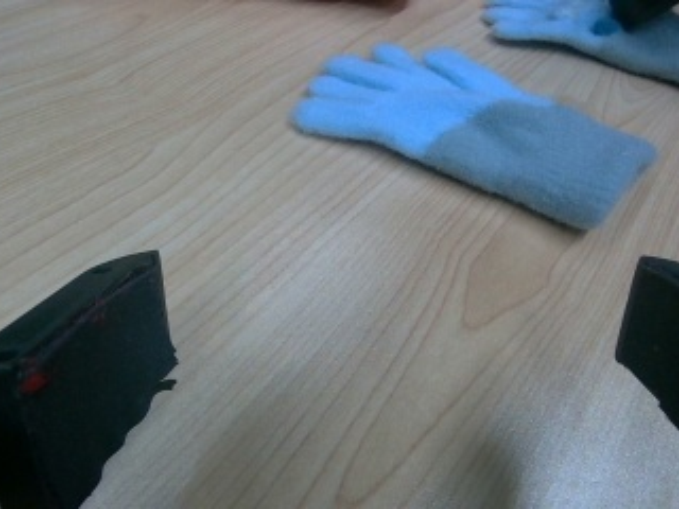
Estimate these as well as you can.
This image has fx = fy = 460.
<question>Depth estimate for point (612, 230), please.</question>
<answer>approximately 157 mm</answer>
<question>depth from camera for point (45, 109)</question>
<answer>approximately 185 mm</answer>
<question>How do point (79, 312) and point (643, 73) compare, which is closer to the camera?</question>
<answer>point (79, 312)</answer>
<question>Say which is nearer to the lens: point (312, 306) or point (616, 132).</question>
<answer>point (312, 306)</answer>
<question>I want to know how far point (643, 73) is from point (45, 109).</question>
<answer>approximately 274 mm</answer>
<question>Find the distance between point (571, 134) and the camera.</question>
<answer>approximately 166 mm</answer>
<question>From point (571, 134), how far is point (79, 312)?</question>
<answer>approximately 166 mm</answer>
